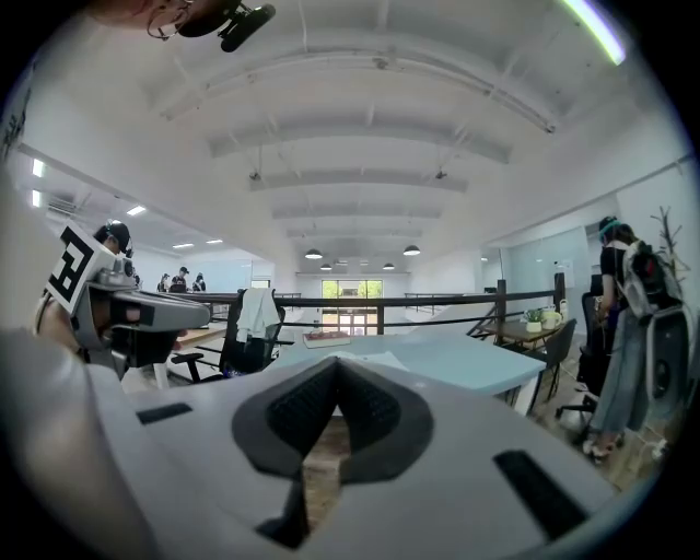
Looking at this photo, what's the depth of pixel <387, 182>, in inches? 139.7
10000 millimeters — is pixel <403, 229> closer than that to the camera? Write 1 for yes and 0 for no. 1
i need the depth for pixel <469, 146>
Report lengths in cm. 208.0
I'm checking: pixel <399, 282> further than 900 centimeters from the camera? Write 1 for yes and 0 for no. 0
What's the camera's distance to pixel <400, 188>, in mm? 3948
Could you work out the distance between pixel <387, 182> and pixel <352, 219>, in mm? 1941
